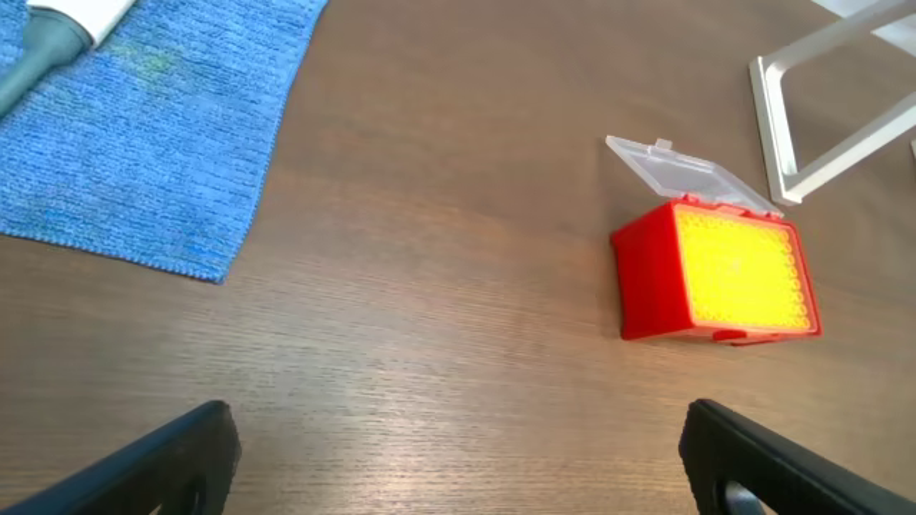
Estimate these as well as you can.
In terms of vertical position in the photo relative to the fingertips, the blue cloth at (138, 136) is further up.
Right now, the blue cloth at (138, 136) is 24 centimetres from the gripper tips.
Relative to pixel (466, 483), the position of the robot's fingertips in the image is higher.
